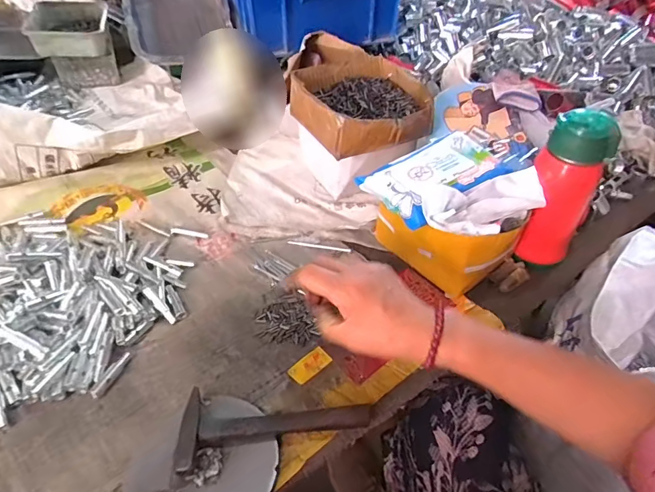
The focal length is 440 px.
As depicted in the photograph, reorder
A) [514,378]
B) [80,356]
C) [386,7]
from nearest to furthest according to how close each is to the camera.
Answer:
[514,378] < [80,356] < [386,7]

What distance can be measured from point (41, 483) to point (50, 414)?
6.5cm

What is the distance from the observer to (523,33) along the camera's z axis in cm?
85.6

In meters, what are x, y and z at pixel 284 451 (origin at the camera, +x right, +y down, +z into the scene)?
(-0.039, 0.194, 0.413)

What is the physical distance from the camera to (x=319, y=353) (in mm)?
488

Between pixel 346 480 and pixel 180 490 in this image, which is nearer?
pixel 180 490

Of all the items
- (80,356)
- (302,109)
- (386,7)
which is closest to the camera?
(80,356)

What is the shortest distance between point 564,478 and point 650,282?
0.371m

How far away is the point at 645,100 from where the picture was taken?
32.35 inches

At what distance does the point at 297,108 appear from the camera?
0.638 m

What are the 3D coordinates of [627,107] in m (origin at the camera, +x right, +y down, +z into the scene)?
(0.592, -0.274, 0.812)

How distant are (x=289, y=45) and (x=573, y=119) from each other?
523 millimetres

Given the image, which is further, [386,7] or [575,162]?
[386,7]

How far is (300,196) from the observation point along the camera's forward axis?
26.96 inches

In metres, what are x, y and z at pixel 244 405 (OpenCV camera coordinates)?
(-0.081, 0.159, 0.440)

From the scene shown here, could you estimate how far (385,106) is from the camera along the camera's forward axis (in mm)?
662

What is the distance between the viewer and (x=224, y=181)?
70.2 cm

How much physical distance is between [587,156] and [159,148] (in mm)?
638

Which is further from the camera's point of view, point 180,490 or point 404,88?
point 404,88

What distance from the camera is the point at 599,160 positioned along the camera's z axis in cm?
46.9

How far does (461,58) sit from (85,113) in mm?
660

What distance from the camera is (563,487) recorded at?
2.275 ft

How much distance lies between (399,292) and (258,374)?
182mm
